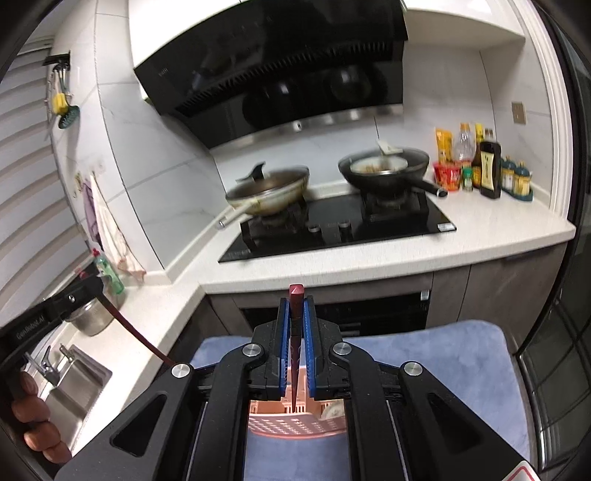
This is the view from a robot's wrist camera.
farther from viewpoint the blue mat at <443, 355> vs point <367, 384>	The blue mat at <443, 355>
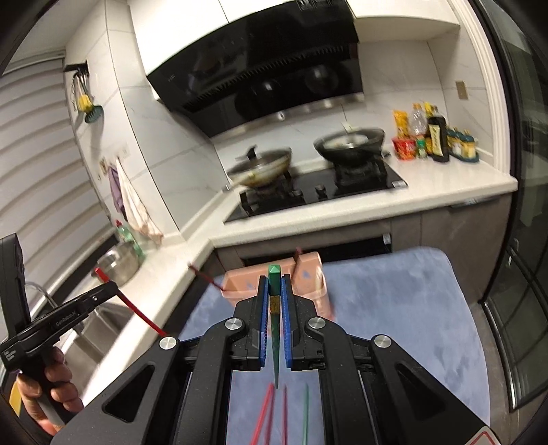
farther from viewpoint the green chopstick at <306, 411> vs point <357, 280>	Point <357, 280>
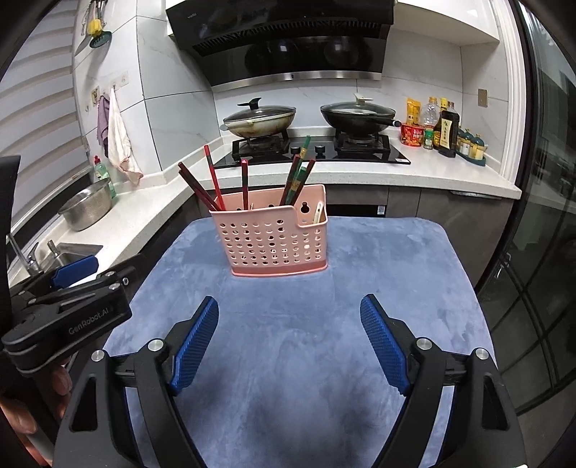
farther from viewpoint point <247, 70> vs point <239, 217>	Point <247, 70>
